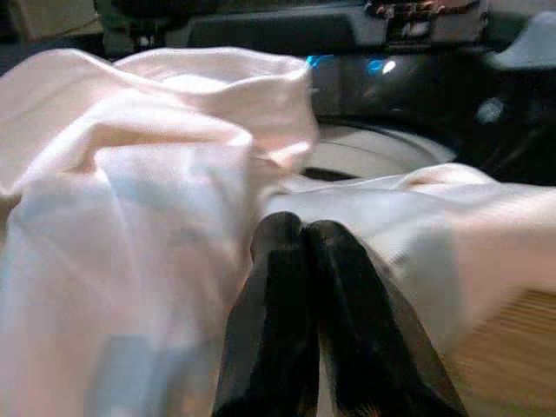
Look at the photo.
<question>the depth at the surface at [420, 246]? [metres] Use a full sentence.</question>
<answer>Measured from the camera, the surface at [420, 246] is 0.09 metres away.</answer>
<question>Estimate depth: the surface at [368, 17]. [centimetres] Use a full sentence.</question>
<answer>The surface at [368, 17] is at a depth of 41 centimetres.</answer>
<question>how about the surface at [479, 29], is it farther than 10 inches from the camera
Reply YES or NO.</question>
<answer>YES</answer>
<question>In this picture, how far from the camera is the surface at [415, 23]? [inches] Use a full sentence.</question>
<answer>Looking through the camera, the surface at [415, 23] is about 16 inches away.</answer>
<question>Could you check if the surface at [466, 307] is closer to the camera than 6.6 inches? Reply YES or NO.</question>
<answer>YES</answer>
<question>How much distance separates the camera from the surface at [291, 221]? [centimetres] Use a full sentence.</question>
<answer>In camera coordinates, the surface at [291, 221] has a depth of 9 centimetres.</answer>
